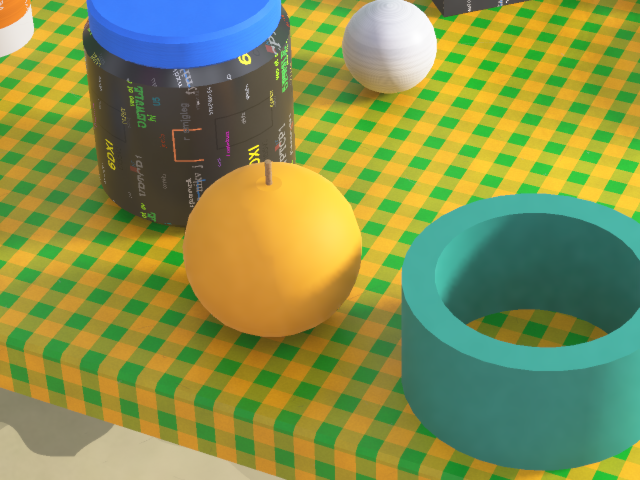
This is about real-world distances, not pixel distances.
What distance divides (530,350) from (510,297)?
0.087 m

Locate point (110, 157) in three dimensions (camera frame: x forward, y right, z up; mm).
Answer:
(773, -86, 34)

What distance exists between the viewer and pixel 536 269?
0.725 m

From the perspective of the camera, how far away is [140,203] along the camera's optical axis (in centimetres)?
77.6

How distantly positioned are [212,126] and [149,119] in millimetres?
25

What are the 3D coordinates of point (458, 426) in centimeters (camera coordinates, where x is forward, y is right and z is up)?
(67.0, 4.9, -6.7)

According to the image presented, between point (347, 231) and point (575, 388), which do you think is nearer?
point (575, 388)

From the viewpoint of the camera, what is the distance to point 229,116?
0.746 m

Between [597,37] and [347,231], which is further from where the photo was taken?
[597,37]

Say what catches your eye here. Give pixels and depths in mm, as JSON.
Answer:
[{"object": "ball", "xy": [389, 46], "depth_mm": 828}]

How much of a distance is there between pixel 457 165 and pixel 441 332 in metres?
0.171

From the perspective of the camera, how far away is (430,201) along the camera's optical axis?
2.604ft

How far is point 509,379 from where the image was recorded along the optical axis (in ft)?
2.114

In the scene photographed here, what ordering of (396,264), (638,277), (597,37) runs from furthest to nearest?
(597,37) > (396,264) > (638,277)

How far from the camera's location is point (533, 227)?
2.336ft

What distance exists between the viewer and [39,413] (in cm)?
183.6

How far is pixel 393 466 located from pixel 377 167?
177 millimetres

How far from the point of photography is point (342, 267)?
701 mm
